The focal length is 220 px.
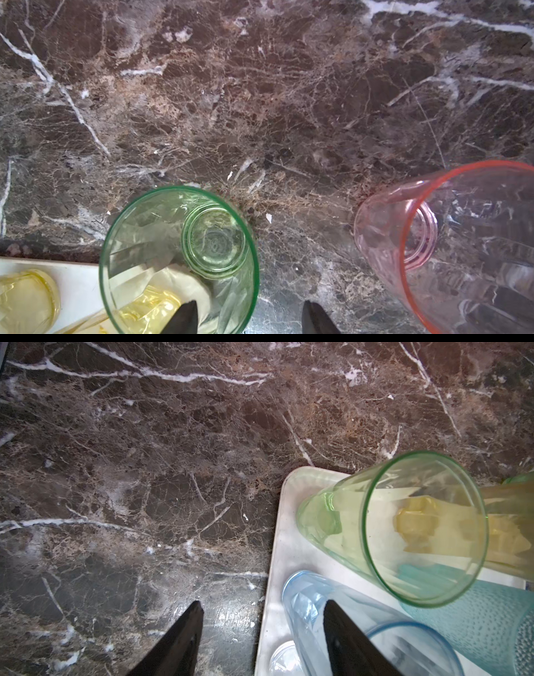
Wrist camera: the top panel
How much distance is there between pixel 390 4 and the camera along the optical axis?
8.50 inches

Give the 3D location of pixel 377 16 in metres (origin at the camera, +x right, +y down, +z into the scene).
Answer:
(0.094, -0.120, 0.215)

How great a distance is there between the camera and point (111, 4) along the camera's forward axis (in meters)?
0.219

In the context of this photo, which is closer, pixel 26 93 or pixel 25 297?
pixel 25 297

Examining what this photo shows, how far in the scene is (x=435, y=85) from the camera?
20.8 centimetres

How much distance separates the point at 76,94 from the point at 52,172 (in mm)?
76

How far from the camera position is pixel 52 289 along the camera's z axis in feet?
0.596

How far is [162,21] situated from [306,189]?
200 mm

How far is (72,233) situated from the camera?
7.73 inches

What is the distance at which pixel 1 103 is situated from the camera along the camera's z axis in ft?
0.690

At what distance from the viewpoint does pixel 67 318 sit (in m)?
0.185

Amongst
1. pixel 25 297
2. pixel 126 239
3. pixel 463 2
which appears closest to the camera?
pixel 126 239

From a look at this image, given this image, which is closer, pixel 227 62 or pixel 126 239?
pixel 126 239

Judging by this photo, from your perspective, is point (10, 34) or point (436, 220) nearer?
point (436, 220)

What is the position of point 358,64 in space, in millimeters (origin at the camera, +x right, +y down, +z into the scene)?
(78, -82, 211)

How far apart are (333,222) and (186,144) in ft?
0.483

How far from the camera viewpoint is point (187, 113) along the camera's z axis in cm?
20.8

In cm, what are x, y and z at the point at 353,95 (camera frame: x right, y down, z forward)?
(7.4, -5.6, 20.8)

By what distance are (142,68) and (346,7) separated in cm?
19.2

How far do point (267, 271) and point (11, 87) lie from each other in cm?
30.5

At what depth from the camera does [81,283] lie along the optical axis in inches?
7.39

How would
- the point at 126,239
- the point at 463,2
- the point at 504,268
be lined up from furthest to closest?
the point at 463,2, the point at 504,268, the point at 126,239

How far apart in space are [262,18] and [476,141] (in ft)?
0.677
